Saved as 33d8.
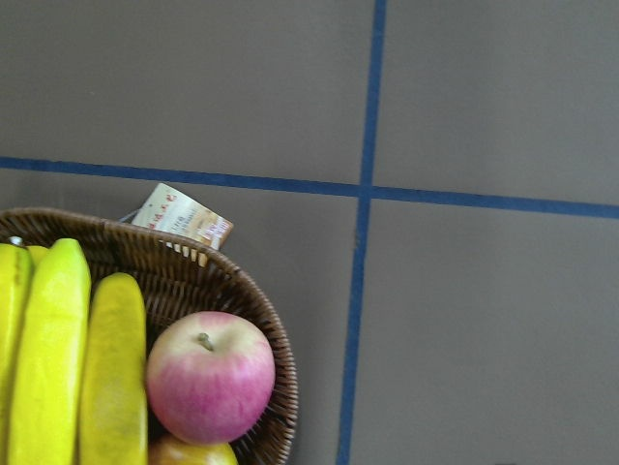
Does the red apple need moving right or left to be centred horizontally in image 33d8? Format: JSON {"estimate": "right"}
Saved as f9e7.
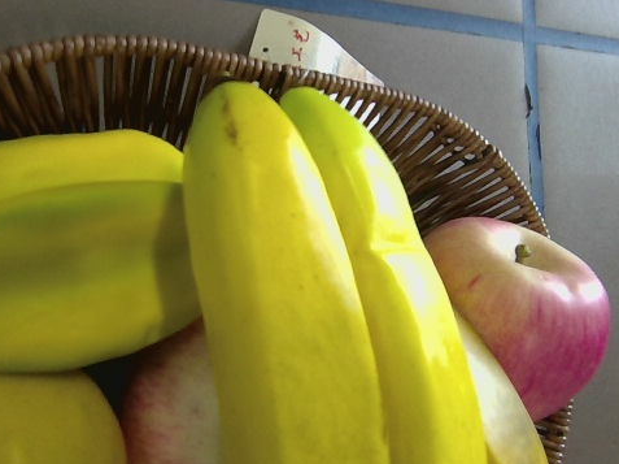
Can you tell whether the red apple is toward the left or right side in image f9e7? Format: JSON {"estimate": "right"}
